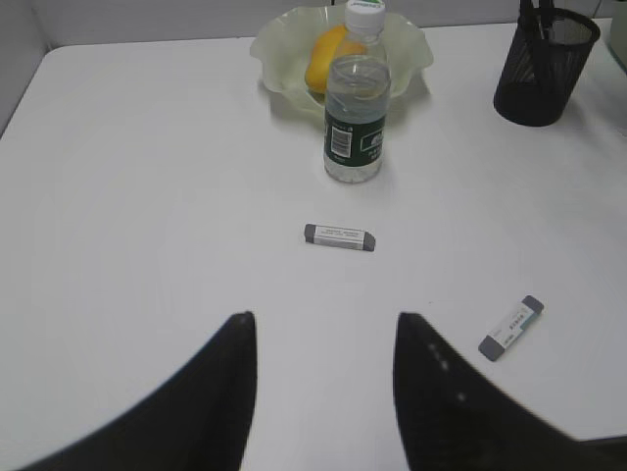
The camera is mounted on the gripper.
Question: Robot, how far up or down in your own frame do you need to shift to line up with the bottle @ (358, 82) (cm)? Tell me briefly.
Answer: Should be 3.5 cm up.

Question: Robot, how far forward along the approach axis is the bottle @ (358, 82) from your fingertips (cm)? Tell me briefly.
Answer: Around 32.6 cm forward.

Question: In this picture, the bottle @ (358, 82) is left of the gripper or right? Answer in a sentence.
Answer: The answer is right.

